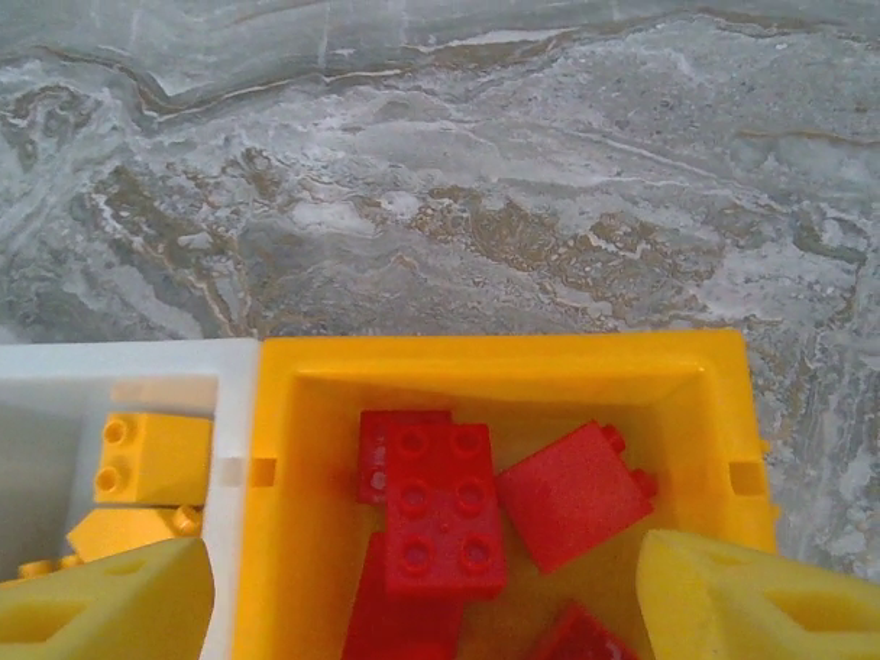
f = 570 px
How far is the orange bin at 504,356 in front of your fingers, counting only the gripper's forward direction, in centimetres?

5.5 cm.

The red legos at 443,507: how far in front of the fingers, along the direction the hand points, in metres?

0.053 m.

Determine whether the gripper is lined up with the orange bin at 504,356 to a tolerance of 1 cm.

No.

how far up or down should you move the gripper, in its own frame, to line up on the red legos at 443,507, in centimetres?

Down 3.5 cm.

